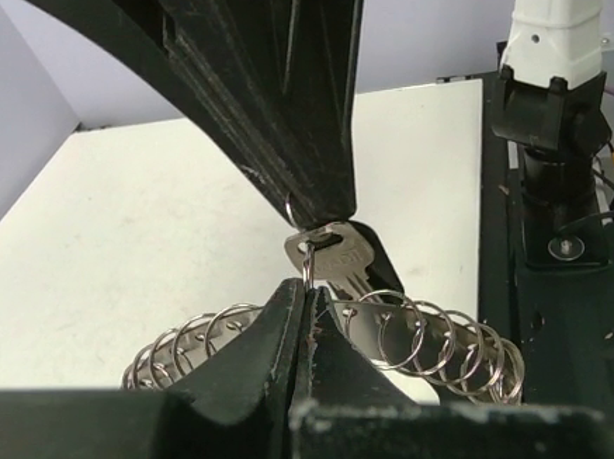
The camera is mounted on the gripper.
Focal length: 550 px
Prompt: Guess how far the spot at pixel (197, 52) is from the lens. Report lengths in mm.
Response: 144mm.

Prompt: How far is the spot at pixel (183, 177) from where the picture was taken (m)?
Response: 0.779m.

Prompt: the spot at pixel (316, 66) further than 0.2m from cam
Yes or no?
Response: No.

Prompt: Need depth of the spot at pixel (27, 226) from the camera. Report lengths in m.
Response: 0.811m.

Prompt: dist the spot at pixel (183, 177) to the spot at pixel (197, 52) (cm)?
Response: 65.2cm.

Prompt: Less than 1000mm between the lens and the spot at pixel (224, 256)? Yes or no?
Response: Yes.

